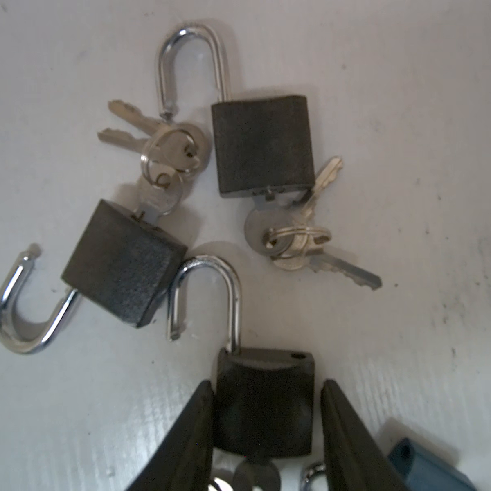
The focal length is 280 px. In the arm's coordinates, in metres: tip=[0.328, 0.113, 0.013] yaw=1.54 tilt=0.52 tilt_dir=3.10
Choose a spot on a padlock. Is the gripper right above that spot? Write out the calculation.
Padlock: pixel (264, 401)
Going straight down, the gripper lands at: (266, 395)
Error right in the image ≈ -0.001 m
Error up in the image ≈ 0.001 m
Image right, in the arm's axes = (cos(yaw), sin(yaw)) = (cos(1.54), sin(1.54)) = (0.031, 1.000)
Image up, in the arm's axes = (-sin(yaw), cos(yaw)) = (-1.000, 0.031)
Move = error right * image right + error up * image up = -0.001 * (0.031, 1.000) + 0.001 * (-1.000, 0.031) = (-0.001, -0.001) m
Target = tip + move = (0.328, 0.113) + (-0.001, -0.001) = (0.327, 0.112) m
Distance to move = sqrt((-0.001)^2 + (-0.001)^2) = 0.001 m
Lined up (within 0.02 m)? 0.001 < 0.02, so yes
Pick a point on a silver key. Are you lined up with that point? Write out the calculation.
Silver key: pixel (160, 198)
Going straight down, the gripper lands at: (266, 395)
Error right in the image ≈ -0.038 m
Error up in the image ≈ 0.064 m
Image right, in the arm's axes = (cos(yaw), sin(yaw)) = (cos(1.54), sin(1.54)) = (0.031, 1.000)
Image up, in the arm's axes = (-sin(yaw), cos(yaw)) = (-1.000, 0.031)
Move = error right * image right + error up * image up = -0.038 * (0.031, 1.000) + 0.064 * (-1.000, 0.031) = (-0.065, -0.036) m
Target = tip + move = (0.328, 0.113) + (-0.065, -0.036) = (0.263, 0.077) m
Distance to move = sqrt((-0.065)^2 + (-0.036)^2) = 0.074 m
Lined up (within 0.02 m)? 0.074 >= 0.02, so no
